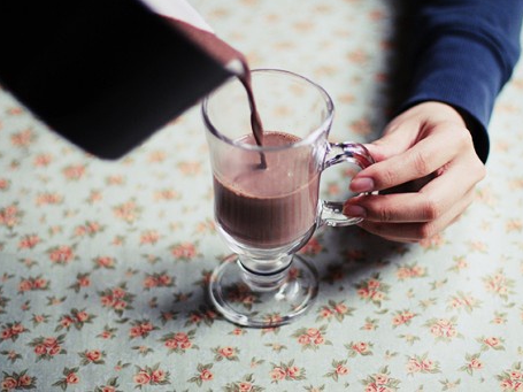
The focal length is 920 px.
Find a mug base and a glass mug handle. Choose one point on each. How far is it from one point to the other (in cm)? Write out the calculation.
Mug base: at (262, 300), depth ≈ 59.4 cm
Glass mug handle: at (339, 158), depth ≈ 55.6 cm
Difference in the image plane ≈ 10.2 cm
Depth difference = 59.4 − 55.6 = 3.8 cm
Straight-line distance = √(difference in the image plane² + depth difference²) = √(10.2² + 3.8²) = 10.9 cm
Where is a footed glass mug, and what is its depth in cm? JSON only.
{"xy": [271, 193], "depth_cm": 53.9}
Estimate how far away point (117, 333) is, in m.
0.569
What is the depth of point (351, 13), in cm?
80.2
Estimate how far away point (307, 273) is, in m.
0.609
